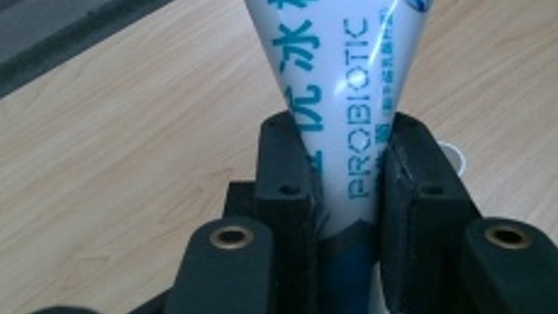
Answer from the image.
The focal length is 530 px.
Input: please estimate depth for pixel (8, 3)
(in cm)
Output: 146.9 centimeters
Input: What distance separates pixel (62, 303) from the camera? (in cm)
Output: 33.1 centimeters
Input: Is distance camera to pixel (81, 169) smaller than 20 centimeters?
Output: Nope
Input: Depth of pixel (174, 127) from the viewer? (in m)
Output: 0.398 meters
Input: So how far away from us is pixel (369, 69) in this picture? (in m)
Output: 0.085 meters
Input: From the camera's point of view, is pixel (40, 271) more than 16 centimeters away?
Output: Yep
